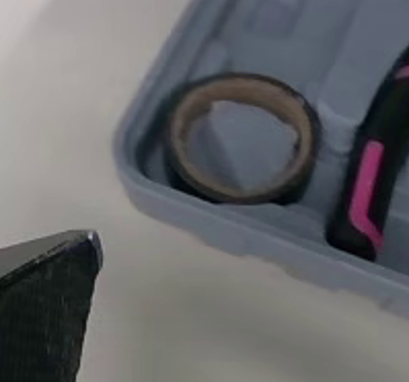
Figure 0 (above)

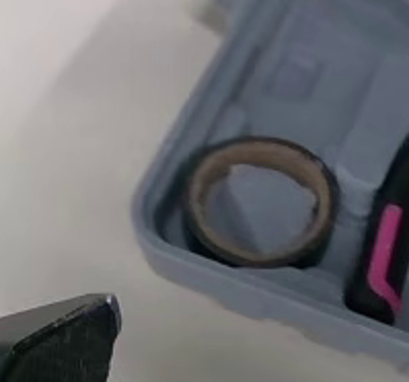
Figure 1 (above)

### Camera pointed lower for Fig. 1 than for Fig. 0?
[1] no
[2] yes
1

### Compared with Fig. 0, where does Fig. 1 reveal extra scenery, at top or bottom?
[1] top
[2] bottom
1

